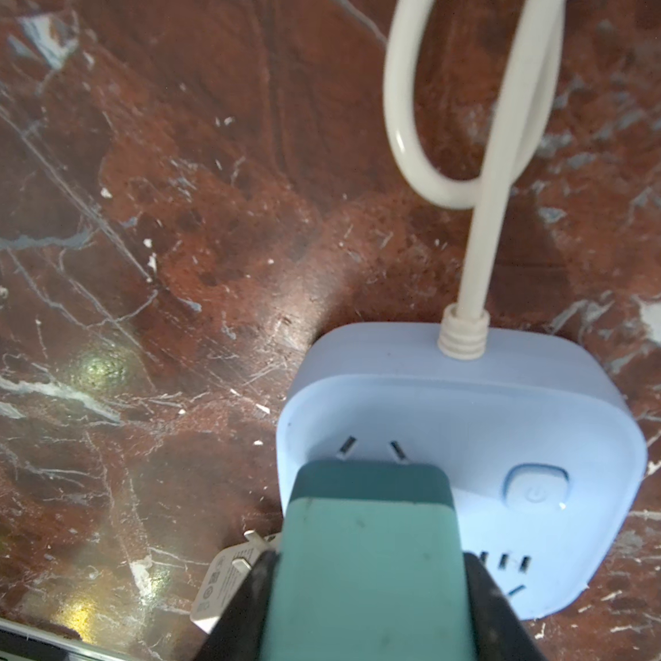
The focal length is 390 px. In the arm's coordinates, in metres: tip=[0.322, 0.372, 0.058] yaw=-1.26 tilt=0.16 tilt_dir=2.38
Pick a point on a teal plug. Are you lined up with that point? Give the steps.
Teal plug: at (363, 573)
Going straight down, the gripper lands at: (379, 418)
Error right in the image: about 0.002 m
Error up in the image: about 0.016 m (measured in the arm's xy plane; from this camera angle, the point appears below the landing spot)
Image right, in the arm's axes = (cos(yaw), sin(yaw)) = (cos(-1.26), sin(-1.26)) = (0.306, -0.952)
Image up, in the arm's axes = (-sin(yaw), cos(yaw)) = (0.952, 0.306)
Move = error right * image right + error up * image up = 0.002 * (0.306, -0.952) + 0.016 * (0.952, 0.306) = (0.016, 0.003) m
Goal = tip + move = (0.322, 0.372) + (0.016, 0.003) = (0.338, 0.375) m
Distance to move = sqrt(0.016^2 + 0.003^2) = 0.016 m
Lined up (within 0.02 m)? 0.016 < 0.02, so yes
